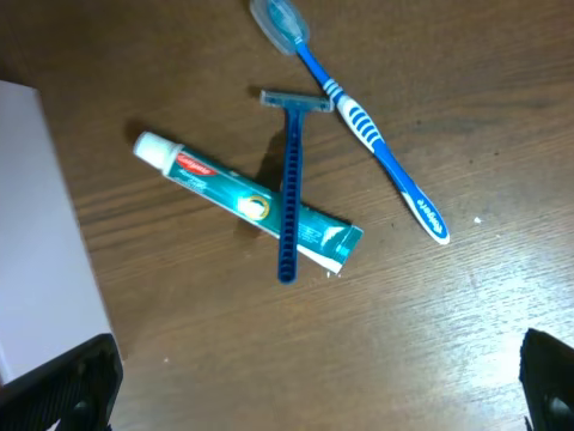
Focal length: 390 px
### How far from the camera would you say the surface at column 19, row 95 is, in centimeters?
22.9 centimeters

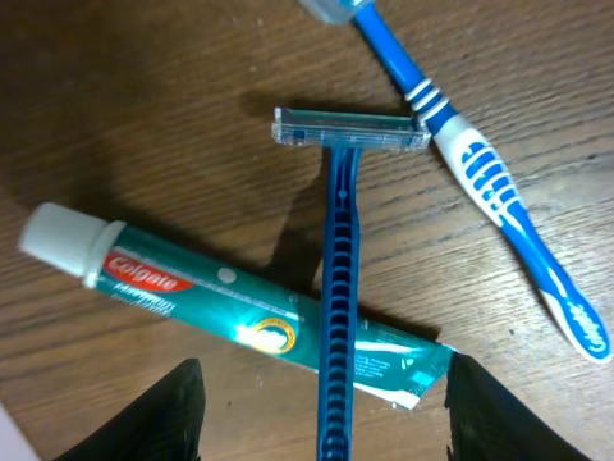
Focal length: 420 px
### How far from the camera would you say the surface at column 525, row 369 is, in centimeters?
16.3 centimeters

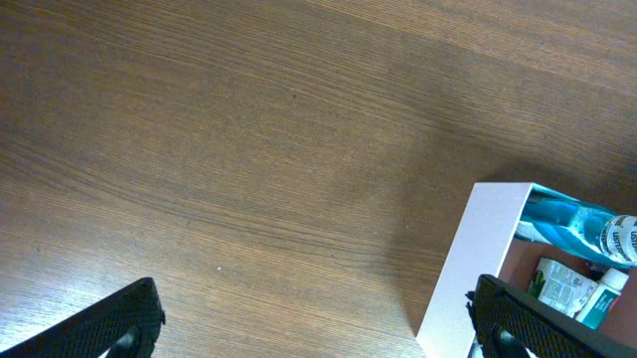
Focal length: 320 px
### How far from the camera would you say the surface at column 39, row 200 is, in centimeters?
34.6 centimeters

